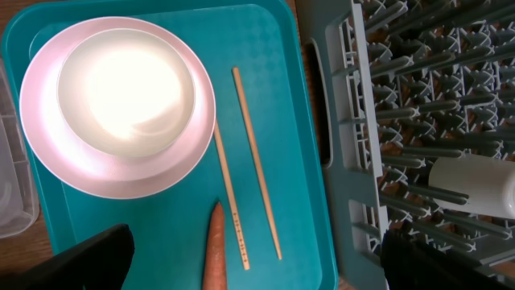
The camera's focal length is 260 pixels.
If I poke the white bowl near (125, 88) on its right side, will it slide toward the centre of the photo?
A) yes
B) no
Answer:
B)
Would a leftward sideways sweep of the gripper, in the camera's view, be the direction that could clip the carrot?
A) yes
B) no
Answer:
A)
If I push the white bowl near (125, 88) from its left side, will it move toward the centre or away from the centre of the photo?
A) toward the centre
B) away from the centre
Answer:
A)
